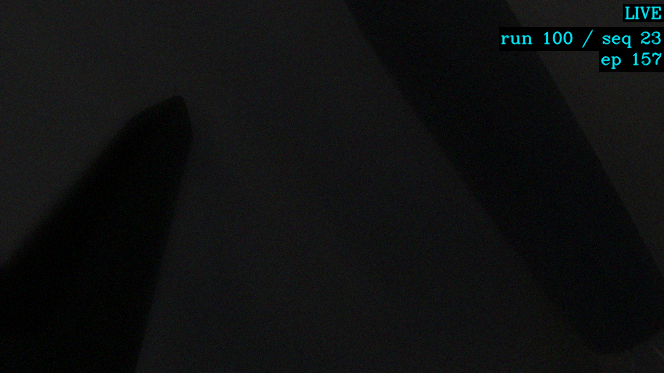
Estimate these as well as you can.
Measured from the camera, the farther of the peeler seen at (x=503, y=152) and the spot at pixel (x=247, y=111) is the spot at pixel (x=247, y=111).
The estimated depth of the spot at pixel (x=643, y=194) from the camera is 12.7 centimetres.
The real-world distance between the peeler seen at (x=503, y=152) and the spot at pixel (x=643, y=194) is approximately 3.5 centimetres.
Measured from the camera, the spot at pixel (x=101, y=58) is 14.4 centimetres away.
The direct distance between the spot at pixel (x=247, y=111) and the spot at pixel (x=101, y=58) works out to 3.3 centimetres.
